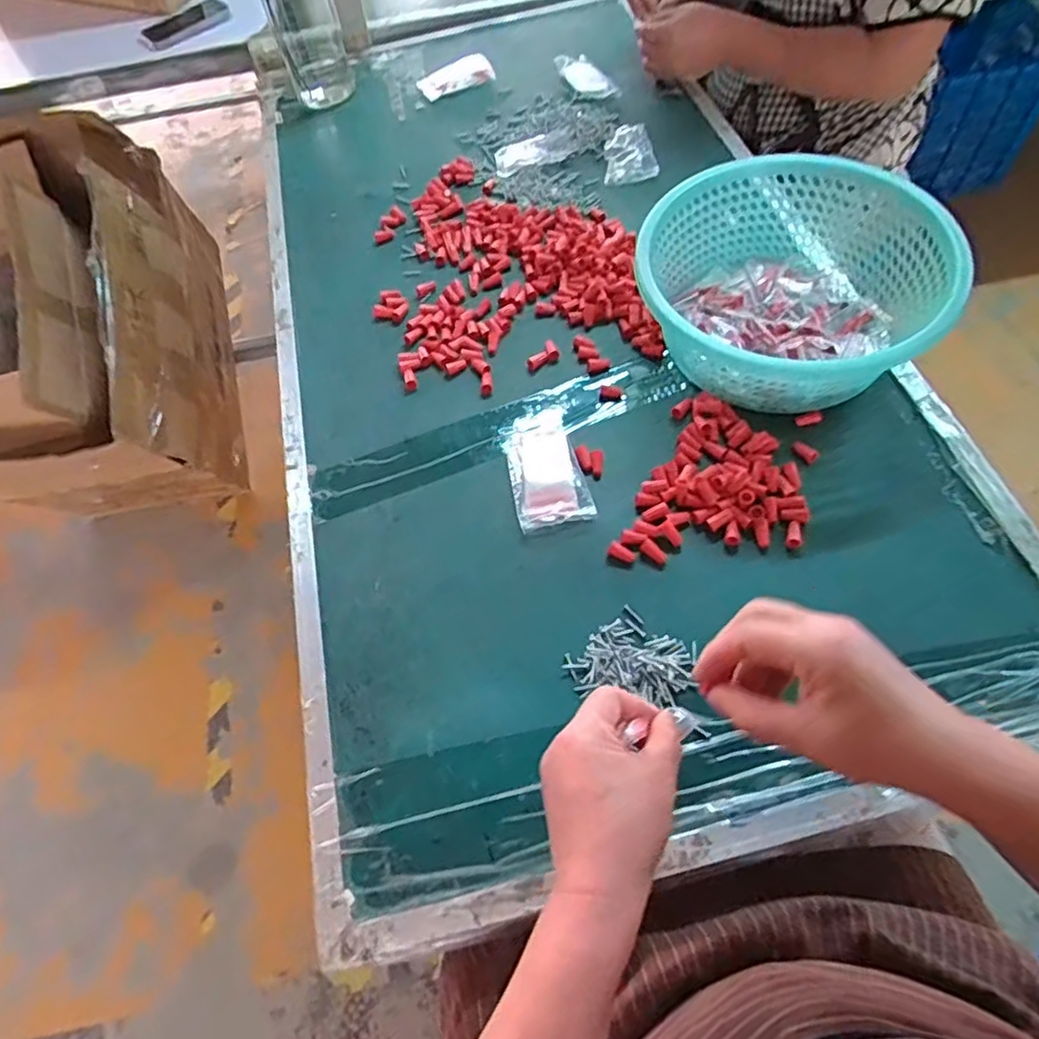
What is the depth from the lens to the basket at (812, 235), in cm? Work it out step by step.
Edges: (635, 279), (975, 279)
Actual size across the line of sight ≈ 31.8 cm
Apparent size = 975 - 635 = 340 px
Focal length ≈ 670 px
Distance from the camera = focal length × actual size / apparent size = 670 × 31.8 / 340 = 62.7 cm
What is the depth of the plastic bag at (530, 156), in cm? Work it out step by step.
Edges: (495, 165), (575, 140)
Actual size across the line of sight ≈ 10.9 cm
Apparent size = √((575 - 495)² + (165 - 140)²) = 84 px
Distance from the camera = focal length × actual size / apparent size = 670 × 10.9 / 84 = 86.9 cm
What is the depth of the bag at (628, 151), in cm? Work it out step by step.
Edges: (630, 124), (630, 184)
Actual size across the line of sight ≈ 7.5 cm
Apparent size = 184 - 124 = 60 px
Distance from the camera = focal length × actual size / apparent size = 670 × 7.5 / 60 = 83.8 cm
